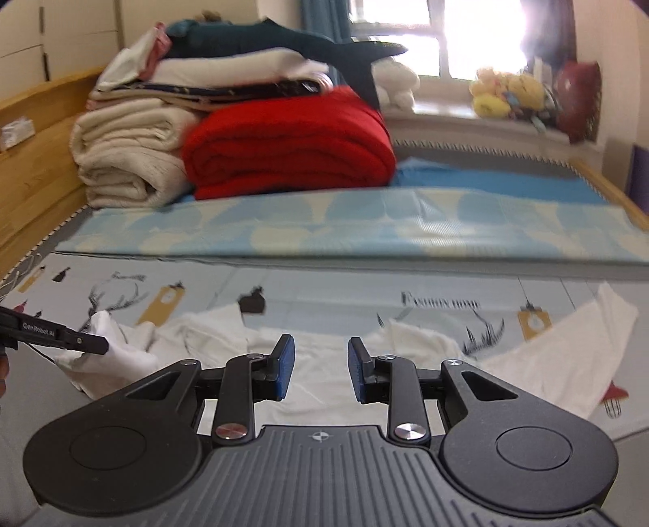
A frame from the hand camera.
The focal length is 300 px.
Q: Does pixel [350, 392] or pixel [295, 119] sit farther from the camera? Tell me briefly.
A: I'd go with pixel [295, 119].
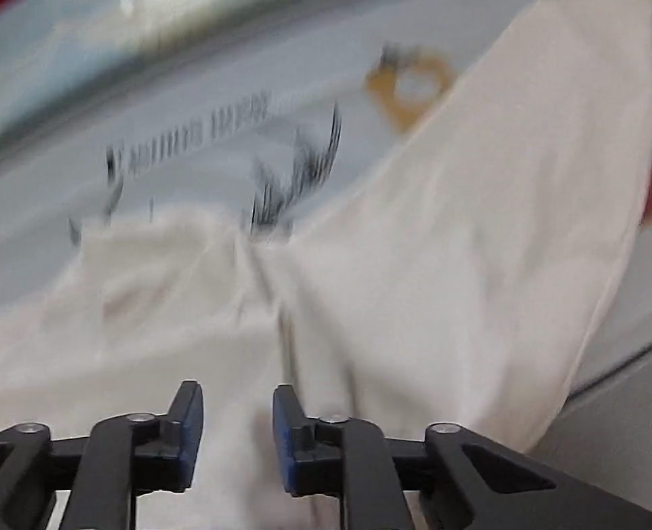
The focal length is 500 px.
Q: Does pixel [379, 526] or pixel [114, 146] sit farther from the camera? Tell me briefly.
A: I'd go with pixel [114, 146].
